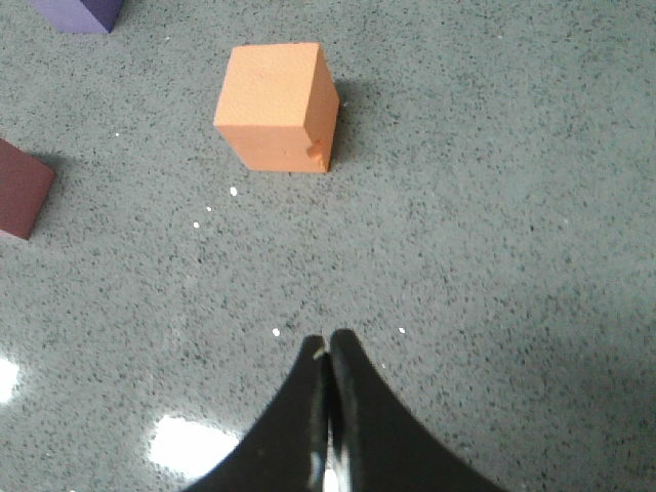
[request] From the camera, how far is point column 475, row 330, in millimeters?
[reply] 291mm
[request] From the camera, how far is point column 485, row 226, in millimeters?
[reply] 311mm
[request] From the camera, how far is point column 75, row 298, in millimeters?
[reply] 370mm
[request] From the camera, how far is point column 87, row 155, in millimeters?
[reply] 418mm
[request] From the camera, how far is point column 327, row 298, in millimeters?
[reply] 320mm
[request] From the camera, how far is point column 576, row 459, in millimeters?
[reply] 255mm
